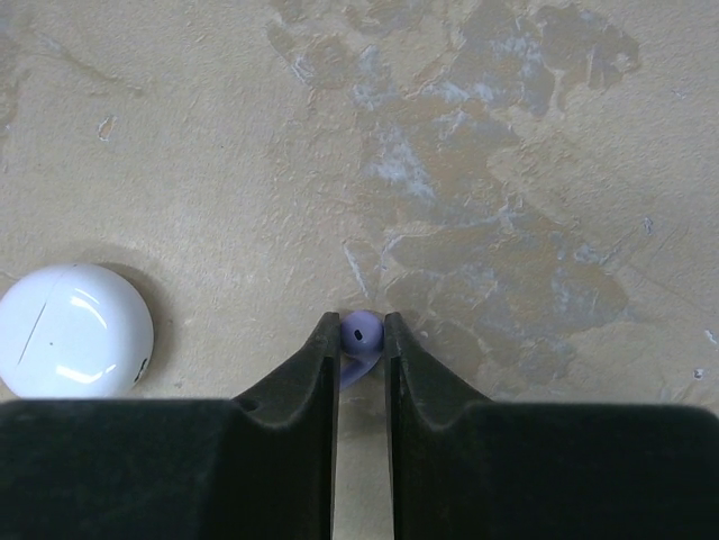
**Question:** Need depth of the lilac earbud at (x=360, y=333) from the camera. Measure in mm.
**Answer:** 148

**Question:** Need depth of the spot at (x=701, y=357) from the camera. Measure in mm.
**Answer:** 151

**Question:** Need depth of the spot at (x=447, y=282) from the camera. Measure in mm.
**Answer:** 153

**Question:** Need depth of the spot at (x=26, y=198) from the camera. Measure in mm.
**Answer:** 156

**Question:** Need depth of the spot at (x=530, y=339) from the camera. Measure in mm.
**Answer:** 153

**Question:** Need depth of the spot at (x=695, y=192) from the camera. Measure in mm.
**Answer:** 150

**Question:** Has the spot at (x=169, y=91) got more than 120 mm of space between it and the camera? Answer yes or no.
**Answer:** Yes

